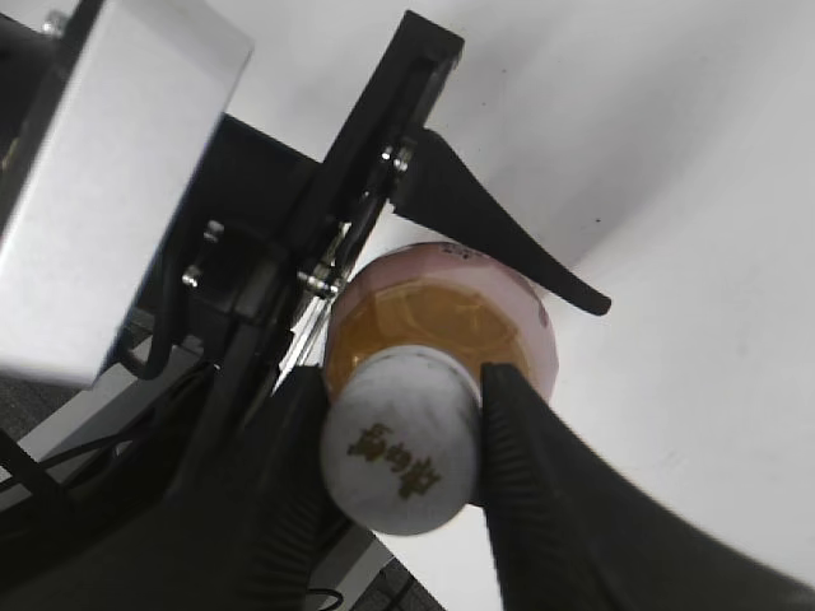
Measured from the fingertips, the cap @ (397, 443) is 1.1cm away.
